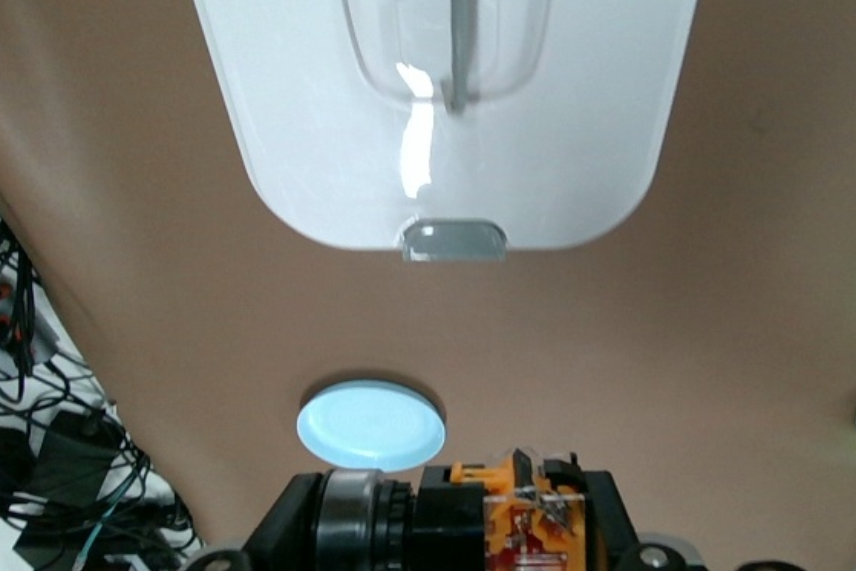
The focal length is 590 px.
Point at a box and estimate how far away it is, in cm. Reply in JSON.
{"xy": [608, 94], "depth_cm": 30.8}
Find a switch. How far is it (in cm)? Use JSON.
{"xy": [527, 551], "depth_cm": 13.6}
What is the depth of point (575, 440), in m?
0.803
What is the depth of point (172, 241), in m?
0.559
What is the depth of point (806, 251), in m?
0.586
